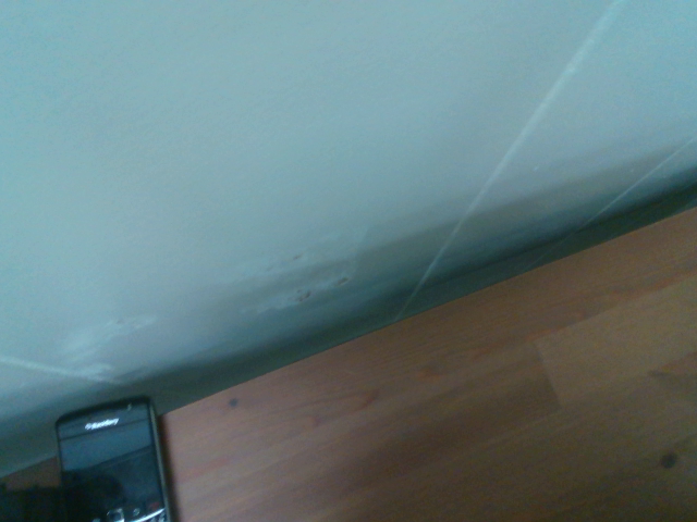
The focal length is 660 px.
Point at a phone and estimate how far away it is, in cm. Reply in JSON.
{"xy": [110, 456], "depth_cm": 40.1}
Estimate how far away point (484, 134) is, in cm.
26.7
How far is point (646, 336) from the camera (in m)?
0.448
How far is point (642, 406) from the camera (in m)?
0.436
